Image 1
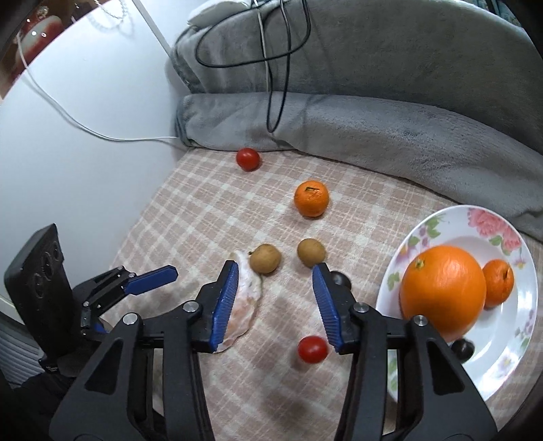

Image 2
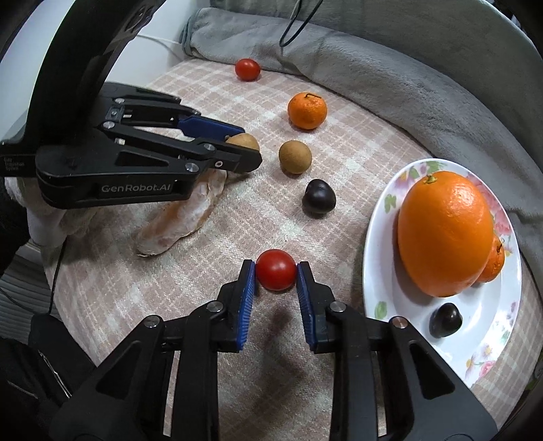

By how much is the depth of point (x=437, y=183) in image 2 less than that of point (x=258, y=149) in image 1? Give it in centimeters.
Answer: 21.9 cm
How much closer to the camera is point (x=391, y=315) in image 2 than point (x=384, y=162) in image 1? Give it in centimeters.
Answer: 10.4 cm
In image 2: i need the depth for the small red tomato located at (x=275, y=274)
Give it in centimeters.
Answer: 11.4 cm
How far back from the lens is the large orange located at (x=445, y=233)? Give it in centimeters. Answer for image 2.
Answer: 7.4 cm
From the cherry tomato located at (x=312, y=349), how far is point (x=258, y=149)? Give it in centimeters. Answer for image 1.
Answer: 26.6 cm
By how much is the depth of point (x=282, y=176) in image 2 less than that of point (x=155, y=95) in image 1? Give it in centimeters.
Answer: 14.7 cm
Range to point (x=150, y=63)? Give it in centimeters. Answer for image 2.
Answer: 26.3 cm
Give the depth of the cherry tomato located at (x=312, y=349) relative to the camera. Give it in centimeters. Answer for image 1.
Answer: 13.3 cm
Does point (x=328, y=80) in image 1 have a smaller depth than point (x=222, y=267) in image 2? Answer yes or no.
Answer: no
